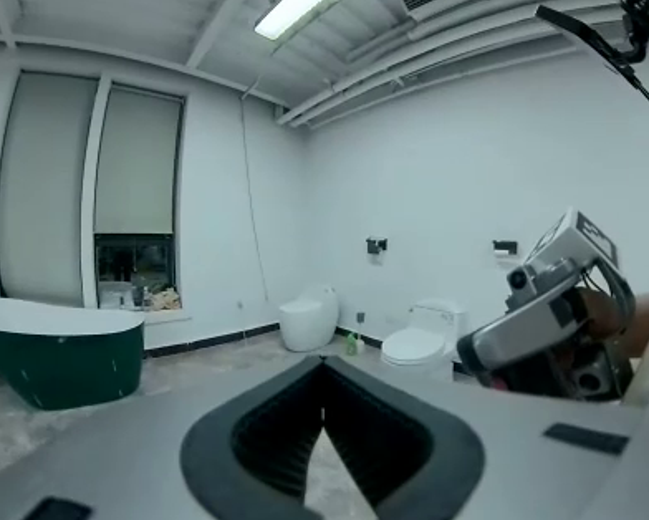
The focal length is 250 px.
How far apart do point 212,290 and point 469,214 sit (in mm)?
2405

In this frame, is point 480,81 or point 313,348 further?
point 313,348

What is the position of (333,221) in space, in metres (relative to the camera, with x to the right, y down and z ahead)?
(0.103, -0.434, 2.770)

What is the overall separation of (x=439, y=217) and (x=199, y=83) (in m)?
2.67

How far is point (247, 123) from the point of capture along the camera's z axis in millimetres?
2470

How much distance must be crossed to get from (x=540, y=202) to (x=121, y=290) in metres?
3.47

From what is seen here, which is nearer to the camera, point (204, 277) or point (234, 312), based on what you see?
point (204, 277)

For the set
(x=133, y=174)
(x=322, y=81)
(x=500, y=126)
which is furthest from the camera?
(x=322, y=81)

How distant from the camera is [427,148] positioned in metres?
1.96

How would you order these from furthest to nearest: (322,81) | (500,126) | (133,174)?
1. (322,81)
2. (133,174)
3. (500,126)

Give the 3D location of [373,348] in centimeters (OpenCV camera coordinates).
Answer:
(48.6, 88.6, 243.7)

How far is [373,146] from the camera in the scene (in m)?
2.33

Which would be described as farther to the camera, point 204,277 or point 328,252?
point 328,252

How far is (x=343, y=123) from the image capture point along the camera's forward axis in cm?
256.8

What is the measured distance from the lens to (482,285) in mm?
1750

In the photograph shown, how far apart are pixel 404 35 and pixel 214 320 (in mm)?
3140

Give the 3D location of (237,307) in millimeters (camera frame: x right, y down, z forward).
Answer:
(-919, 512, 2574)

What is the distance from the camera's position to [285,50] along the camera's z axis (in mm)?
1854

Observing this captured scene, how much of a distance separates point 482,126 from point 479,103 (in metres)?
0.21

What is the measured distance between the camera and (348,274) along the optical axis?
2664 mm

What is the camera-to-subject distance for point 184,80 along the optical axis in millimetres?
1928

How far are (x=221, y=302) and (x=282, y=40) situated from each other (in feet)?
8.42

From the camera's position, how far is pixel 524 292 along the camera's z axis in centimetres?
20.2
